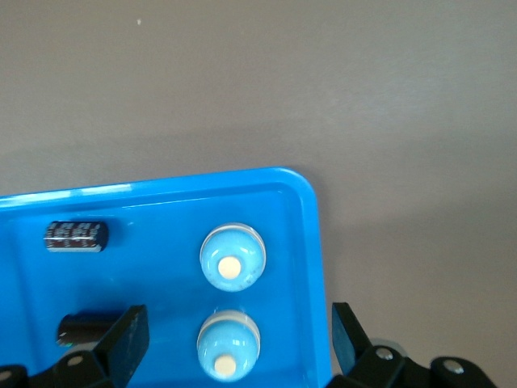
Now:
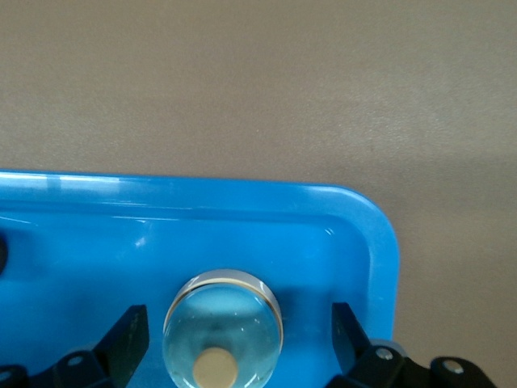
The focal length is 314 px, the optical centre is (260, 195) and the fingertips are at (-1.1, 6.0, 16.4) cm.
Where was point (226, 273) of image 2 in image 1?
[230, 224]
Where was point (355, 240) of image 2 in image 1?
[294, 195]
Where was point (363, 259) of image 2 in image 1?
[298, 205]
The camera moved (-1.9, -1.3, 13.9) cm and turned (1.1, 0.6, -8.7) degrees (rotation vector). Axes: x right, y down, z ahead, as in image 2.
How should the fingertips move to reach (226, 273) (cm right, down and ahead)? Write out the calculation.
Match in image 1: (230, 224)
Lens distortion: small
Without the rotation = (230, 224) rotated by (-1.1, -0.6, 8.7) degrees = (222, 225)
Shift in y = 225 - 273 = -48 px
Pixels from centre = 225 - 195 = 30 px
Depth = (focal length * move down - pixels from centre * move ahead) / shift = (314 * (-1.3) - 30 * 13.9) / (-48) = (-408.2 - 417) / (-48) = -825.2 / (-48) = 17.2 cm
Right of the camera = (x - centre x) * depth / focal length = (226 - 260) * 17.2 / 314 = -1.9 cm
Down from the camera = (y - centre y) * depth / focal length = (273 - 195) * 17.2 / 314 = 4.3 cm
Offset = (right, down, depth) - fingertips = (-1.9, 4.3, 17.2) - (-1.1, 6.0, 16.4) = (-0.8, -1.7, 0.8) cm
If I closed now, would that point be between the fingertips? maybe
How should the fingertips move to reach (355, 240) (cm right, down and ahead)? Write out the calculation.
Match in image 1: (294, 195)
Lens distortion: small
Without the rotation = (294, 195) rotated by (-1.1, -0.6, 8.7) degrees = (290, 206)
Shift in x = 290 - 355 = -65 px
Pixels from centre = 290 - 260 = 30 px
Depth = (focal length * move right - pixels from centre * move ahead) / shift = (314 * (-1.9) - 30 * 13.9) / (-65) = (-596.6 - 417) / (-65) = -1013.6 / (-65) = 15.6 cm
Right of the camera = (x - centre x) * depth / focal length = (355 - 260) * 15.6 / 314 = 4.7 cm
Down from the camera = (y - centre y) * depth / focal length = (240 - 195) * 15.6 / 314 = 2.2 cm
Offset = (right, down, depth) - fingertips = (4.7, 2.2, 15.6) - (-1.1, 6.0, 16.4) = (5.8, -3.8, -0.8) cm
If I closed now, would that point be between the fingertips? no
